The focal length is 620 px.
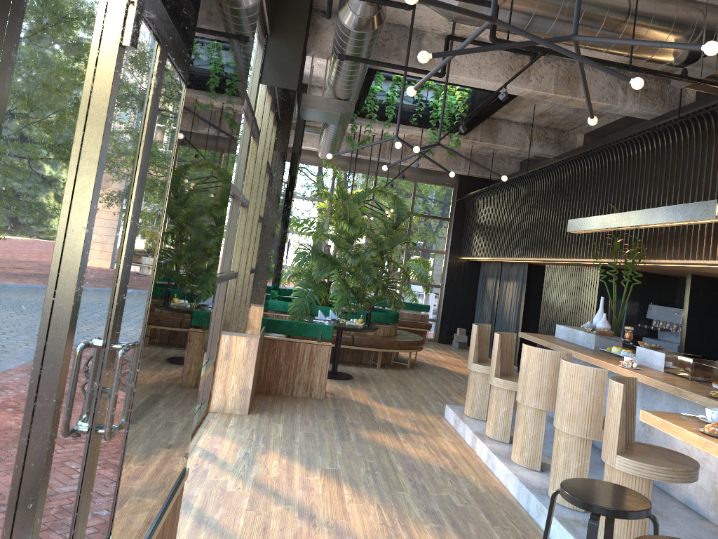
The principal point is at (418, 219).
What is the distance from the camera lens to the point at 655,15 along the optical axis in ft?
15.5

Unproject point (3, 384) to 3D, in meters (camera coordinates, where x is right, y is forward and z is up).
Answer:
(-0.86, 1.29, -0.34)

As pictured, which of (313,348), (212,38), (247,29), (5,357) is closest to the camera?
(5,357)

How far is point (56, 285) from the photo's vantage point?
1321 mm

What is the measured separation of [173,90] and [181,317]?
687mm

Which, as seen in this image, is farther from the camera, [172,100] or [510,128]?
[510,128]

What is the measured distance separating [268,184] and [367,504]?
10.8 feet

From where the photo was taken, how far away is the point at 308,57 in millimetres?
8963

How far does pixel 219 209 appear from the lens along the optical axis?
2.17 m

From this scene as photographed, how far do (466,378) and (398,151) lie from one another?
19.2 feet

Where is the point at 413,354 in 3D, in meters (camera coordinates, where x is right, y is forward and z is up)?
(-0.09, 12.03, -2.61)

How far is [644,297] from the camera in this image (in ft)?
29.5

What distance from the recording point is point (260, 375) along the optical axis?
7111 mm

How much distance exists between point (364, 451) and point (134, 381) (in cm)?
441

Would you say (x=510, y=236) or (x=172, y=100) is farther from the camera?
(x=510, y=236)

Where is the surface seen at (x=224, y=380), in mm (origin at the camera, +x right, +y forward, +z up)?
(-1889, 6081, -1572)

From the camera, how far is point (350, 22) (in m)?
5.09

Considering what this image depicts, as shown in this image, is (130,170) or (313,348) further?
(313,348)

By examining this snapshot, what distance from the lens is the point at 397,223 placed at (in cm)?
1107

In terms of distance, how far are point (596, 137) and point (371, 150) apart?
5080 millimetres

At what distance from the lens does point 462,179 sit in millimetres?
14940

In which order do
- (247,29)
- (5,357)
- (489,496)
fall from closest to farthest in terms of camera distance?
(5,357) → (247,29) → (489,496)

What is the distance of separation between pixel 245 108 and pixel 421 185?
9.32 meters
